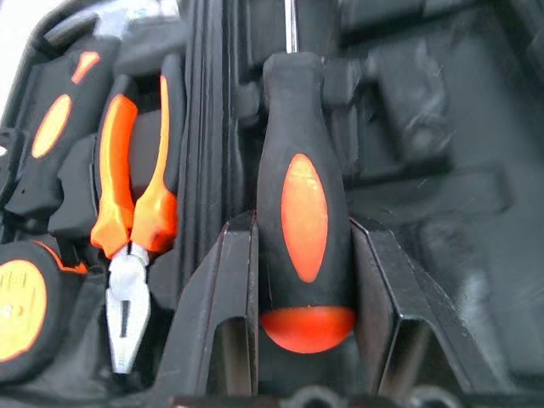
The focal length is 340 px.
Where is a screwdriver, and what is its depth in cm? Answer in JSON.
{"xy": [303, 221], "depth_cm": 7.8}
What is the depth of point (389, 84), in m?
0.127
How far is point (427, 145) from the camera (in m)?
0.117
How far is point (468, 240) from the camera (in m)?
0.104
